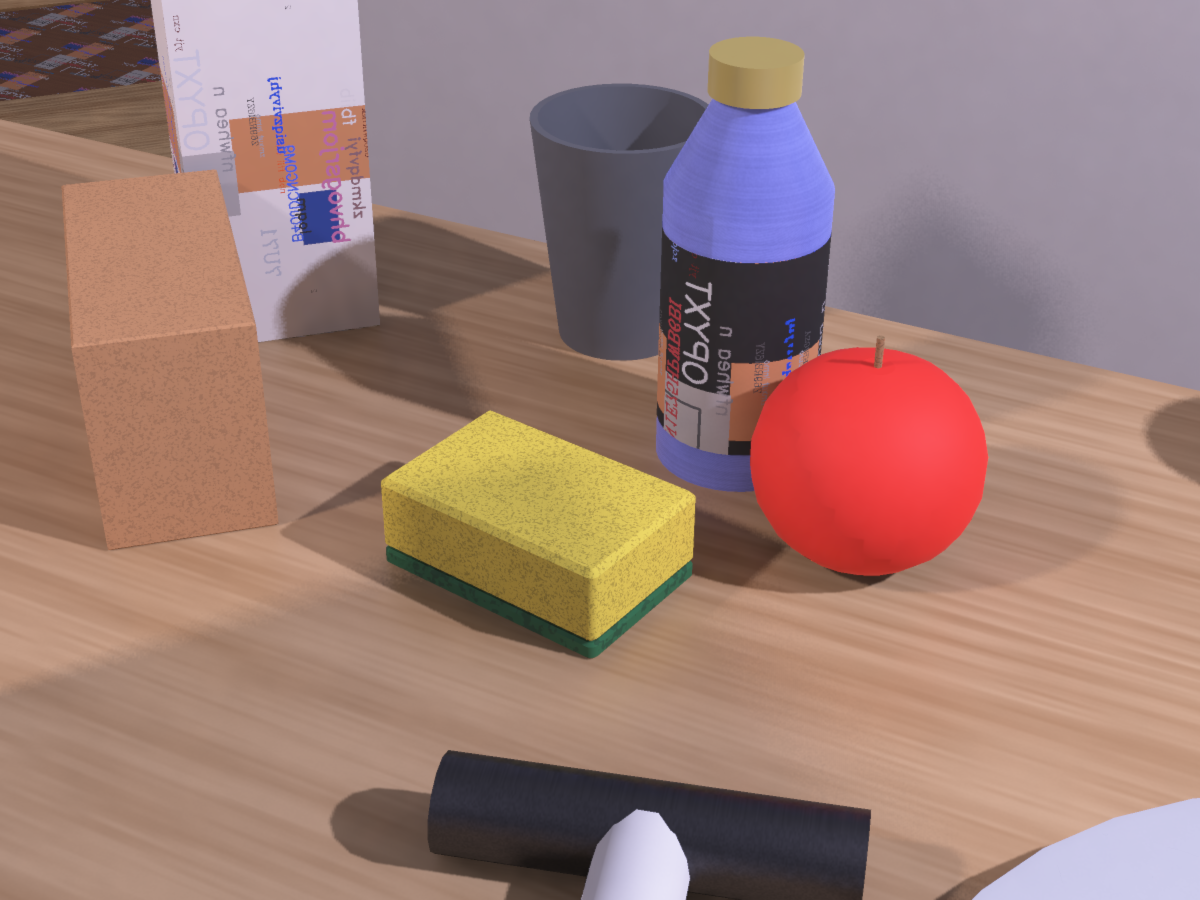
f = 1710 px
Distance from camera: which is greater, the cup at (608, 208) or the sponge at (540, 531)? The cup.
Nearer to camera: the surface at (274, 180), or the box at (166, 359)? The box at (166, 359).
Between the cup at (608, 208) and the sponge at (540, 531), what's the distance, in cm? ~16.1 centimeters.
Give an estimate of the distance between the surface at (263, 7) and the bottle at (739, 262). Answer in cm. ~20.3 centimeters.
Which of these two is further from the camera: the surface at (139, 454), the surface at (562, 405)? The surface at (562, 405).
